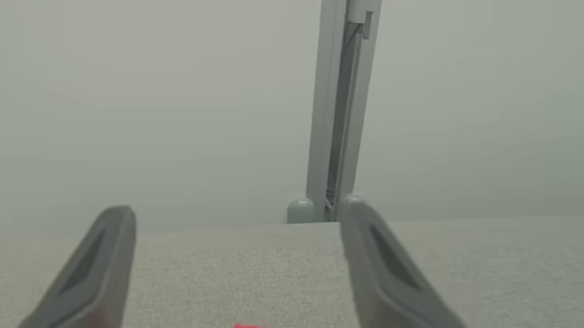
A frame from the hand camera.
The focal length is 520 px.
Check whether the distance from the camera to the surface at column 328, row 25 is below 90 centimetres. Yes
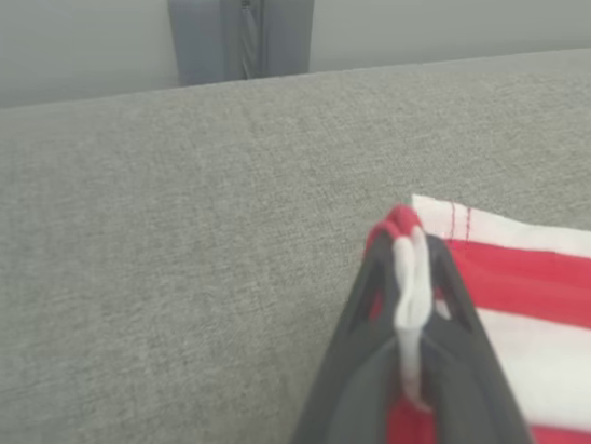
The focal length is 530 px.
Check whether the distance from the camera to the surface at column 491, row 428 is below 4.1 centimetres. No
